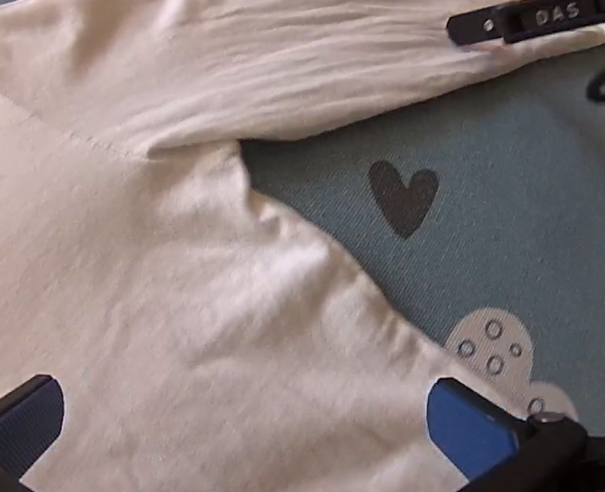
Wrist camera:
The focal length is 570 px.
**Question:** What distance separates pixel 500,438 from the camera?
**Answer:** Pixel 500,438 sits about 10.6 centimetres away.

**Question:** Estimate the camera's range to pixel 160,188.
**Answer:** Estimated at 21.4 centimetres.

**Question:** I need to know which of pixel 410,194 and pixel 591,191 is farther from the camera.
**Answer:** Pixel 591,191.

